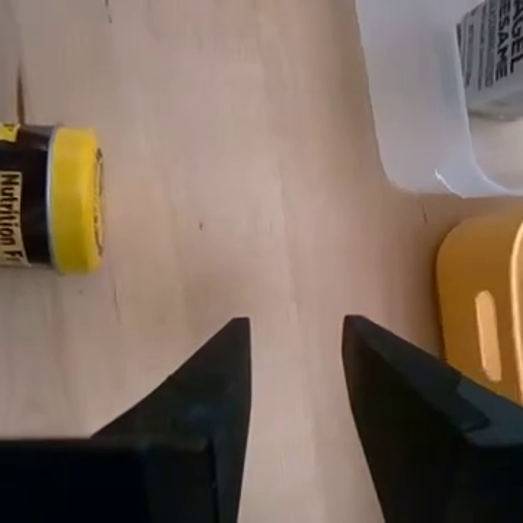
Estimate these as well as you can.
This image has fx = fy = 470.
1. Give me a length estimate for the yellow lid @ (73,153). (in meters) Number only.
0.044
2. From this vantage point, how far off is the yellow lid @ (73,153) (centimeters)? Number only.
14.2
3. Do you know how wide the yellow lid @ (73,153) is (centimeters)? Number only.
1.5
